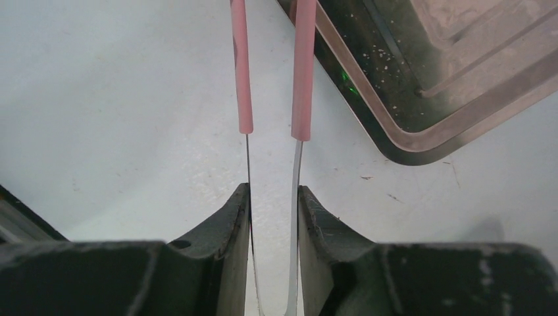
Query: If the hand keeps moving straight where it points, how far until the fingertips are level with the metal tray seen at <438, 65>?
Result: 82 mm ahead.
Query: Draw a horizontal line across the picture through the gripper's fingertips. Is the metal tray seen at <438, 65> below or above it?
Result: The metal tray seen at <438, 65> appears above the gripper's fingertips in the picture.
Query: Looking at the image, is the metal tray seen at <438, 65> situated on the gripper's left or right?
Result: Right for the metal tray seen at <438, 65>.
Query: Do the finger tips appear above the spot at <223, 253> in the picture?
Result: Yes.
